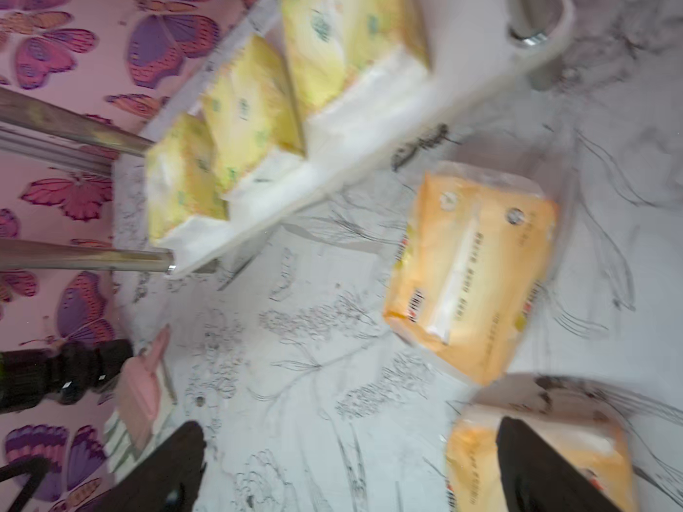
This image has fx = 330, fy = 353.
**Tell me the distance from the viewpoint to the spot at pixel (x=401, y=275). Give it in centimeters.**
27.7 centimeters

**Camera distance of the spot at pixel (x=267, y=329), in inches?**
17.0 inches

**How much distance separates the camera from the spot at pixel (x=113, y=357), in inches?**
25.1 inches

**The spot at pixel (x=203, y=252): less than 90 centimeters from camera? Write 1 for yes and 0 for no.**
1

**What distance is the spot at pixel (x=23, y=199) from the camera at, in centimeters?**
72.7 centimeters

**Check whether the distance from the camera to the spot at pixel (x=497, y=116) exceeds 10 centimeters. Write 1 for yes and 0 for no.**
1

